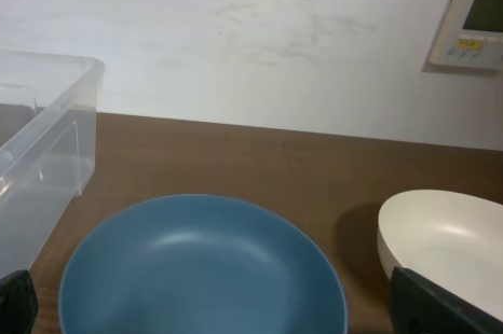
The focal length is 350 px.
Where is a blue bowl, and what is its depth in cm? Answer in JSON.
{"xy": [202, 281], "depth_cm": 31.3}
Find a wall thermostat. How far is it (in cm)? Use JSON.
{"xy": [494, 23], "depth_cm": 52.6}
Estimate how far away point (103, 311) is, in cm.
27.3
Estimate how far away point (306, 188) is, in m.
0.465
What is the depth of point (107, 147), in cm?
51.7
